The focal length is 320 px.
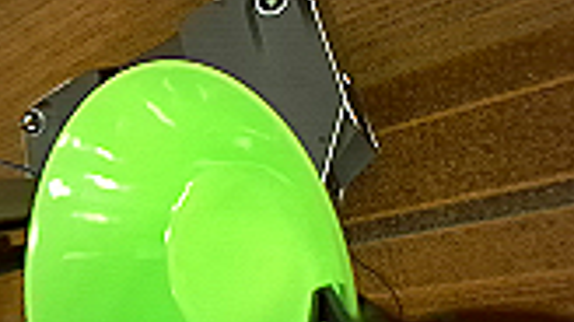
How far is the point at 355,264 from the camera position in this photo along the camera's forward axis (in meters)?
0.76

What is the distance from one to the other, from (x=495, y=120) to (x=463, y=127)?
66mm

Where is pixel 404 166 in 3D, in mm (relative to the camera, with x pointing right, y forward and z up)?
(264, 714, -12)

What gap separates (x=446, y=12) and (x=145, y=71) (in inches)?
27.09

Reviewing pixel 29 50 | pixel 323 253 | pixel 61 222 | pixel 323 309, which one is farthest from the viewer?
pixel 29 50

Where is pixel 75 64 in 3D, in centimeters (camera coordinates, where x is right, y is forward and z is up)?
(-64.5, 96.0, 29.4)

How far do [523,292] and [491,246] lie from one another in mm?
98

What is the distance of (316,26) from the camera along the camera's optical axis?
1.518 ft

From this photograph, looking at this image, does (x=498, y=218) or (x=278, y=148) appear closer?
(x=278, y=148)

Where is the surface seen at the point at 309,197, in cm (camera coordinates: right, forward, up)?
(1.0, 13.3, -1.5)

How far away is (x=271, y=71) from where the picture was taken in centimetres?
47.8

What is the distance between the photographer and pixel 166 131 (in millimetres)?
170

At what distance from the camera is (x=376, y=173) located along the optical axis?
720 mm

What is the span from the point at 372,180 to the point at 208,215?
600mm

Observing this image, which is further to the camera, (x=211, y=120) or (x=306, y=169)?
(x=211, y=120)

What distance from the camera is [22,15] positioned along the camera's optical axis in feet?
3.23

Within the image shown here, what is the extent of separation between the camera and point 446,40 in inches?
26.02

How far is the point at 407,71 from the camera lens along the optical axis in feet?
2.23

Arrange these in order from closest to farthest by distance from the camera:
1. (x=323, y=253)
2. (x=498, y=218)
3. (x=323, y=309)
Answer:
(x=323, y=309) < (x=323, y=253) < (x=498, y=218)

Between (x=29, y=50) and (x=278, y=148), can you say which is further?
(x=29, y=50)

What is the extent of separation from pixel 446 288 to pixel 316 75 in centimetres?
53.4

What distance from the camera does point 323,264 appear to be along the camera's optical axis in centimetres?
13.7

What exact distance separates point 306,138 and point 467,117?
0.43 meters
